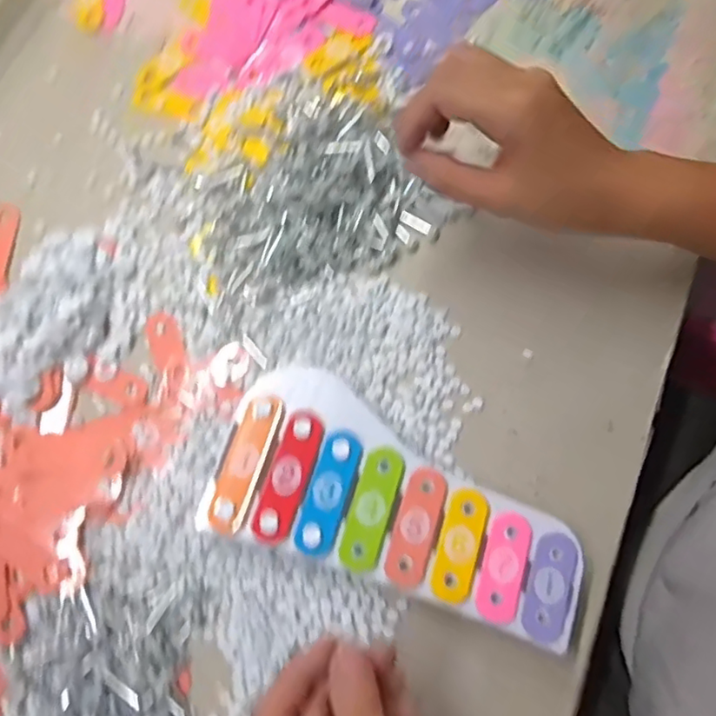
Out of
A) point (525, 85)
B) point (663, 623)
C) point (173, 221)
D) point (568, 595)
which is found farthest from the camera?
point (173, 221)

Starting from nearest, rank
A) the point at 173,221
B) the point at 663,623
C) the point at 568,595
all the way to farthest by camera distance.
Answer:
the point at 568,595 → the point at 663,623 → the point at 173,221

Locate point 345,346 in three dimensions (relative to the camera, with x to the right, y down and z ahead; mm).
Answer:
(-9, -8, 420)

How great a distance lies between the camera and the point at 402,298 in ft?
1.410

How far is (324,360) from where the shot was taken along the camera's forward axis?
417mm

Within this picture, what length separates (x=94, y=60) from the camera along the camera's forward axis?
498 millimetres

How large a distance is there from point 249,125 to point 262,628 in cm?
36.0

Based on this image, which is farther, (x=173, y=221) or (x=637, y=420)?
(x=173, y=221)

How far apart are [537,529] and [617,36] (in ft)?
1.331

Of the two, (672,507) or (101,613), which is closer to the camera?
(101,613)

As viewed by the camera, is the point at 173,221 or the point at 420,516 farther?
the point at 173,221

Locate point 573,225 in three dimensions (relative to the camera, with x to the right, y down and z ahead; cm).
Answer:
(12.6, -7.7, 35.0)

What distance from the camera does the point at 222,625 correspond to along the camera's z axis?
0.379 meters

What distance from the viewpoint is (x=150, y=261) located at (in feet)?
1.462

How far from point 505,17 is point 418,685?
0.497 m

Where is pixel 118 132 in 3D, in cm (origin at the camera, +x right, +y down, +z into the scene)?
(-19.0, -17.9, 47.7)

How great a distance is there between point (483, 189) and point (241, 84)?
25.9cm

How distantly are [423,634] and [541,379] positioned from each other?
0.611 feet

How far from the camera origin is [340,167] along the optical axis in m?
0.440

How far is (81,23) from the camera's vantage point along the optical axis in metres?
0.510

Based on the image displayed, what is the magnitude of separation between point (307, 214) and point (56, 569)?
0.939 feet

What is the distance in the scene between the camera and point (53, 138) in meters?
0.476

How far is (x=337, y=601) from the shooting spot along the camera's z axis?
0.377 meters
